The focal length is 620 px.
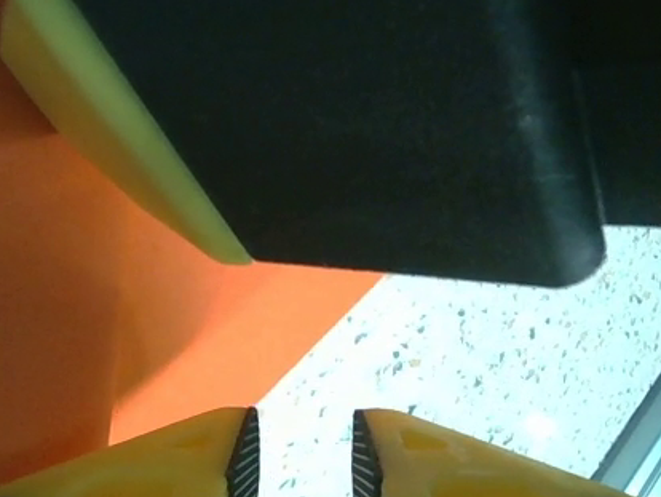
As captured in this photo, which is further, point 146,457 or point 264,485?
point 264,485

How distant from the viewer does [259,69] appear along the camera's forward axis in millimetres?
47

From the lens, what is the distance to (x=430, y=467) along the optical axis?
7.3 centimetres

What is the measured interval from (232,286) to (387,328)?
0.141ft

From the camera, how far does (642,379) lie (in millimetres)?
235

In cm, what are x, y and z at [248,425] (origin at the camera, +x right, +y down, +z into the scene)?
(-1.1, 2.3, 8.4)

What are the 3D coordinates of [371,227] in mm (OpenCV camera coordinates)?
(4, -2, 58)

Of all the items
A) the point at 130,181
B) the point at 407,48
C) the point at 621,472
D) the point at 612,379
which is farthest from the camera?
the point at 621,472

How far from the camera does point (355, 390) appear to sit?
0.138 m

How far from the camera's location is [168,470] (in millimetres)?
71

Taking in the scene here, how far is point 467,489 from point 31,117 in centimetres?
7.3

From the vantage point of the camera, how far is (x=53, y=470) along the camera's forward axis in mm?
70

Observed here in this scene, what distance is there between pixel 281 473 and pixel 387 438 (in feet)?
0.191

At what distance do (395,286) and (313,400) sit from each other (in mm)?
30

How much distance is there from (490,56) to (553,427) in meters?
0.181

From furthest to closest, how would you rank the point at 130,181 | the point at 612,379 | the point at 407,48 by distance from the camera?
the point at 612,379 > the point at 130,181 > the point at 407,48

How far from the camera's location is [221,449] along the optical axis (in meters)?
0.076

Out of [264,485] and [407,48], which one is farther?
[264,485]

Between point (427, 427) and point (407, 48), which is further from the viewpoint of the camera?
point (427, 427)

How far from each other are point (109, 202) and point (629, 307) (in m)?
0.182

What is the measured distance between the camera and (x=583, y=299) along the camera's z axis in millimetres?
193

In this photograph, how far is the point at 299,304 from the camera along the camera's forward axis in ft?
0.401

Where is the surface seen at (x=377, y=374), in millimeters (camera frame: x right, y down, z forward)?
(10, 28, 142)
